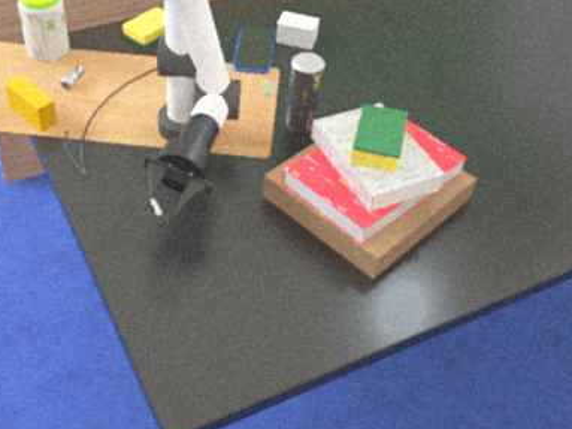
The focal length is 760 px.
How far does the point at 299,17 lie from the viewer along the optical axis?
4.815 ft

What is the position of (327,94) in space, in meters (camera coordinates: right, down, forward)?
(0.075, -0.217, 1.375)

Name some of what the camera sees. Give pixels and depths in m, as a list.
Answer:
- book (375, 181): 1.072 m
- jar (44, 21): 1.311 m
- can (303, 91): 1.226 m
- block (30, 103): 1.213 m

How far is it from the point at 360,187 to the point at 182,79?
1.085 ft

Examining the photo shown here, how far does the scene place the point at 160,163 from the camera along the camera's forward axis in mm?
1062

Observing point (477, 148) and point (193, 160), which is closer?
point (193, 160)

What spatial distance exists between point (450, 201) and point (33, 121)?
68.7cm

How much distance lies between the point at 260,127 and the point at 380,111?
0.25 meters

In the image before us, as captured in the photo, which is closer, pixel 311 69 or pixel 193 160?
pixel 193 160

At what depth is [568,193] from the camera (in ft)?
4.09

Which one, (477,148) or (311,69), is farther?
(477,148)

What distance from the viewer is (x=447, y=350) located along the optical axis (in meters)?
1.79

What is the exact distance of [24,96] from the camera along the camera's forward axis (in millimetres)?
1225

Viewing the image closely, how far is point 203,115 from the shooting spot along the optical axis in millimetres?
1130

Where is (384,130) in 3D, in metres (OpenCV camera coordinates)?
(0.141, -0.121, 1.097)

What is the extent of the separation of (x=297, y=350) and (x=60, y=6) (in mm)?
763

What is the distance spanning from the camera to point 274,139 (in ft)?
4.19

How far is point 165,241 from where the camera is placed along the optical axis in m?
1.10
